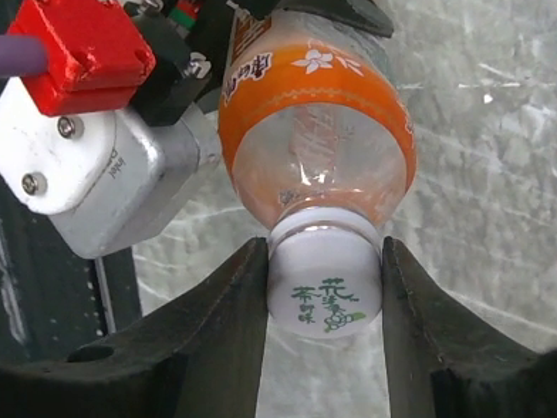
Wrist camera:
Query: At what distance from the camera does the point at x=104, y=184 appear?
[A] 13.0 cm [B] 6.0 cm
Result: A
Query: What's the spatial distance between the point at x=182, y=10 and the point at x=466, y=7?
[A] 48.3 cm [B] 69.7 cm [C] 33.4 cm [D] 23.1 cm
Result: D
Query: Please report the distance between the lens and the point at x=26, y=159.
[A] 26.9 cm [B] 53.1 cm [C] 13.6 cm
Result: C
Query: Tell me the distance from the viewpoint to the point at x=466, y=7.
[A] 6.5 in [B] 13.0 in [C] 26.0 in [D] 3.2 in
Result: B
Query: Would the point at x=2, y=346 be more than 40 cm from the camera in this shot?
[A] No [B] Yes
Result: B
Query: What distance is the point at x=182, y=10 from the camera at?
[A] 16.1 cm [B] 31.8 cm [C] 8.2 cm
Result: A
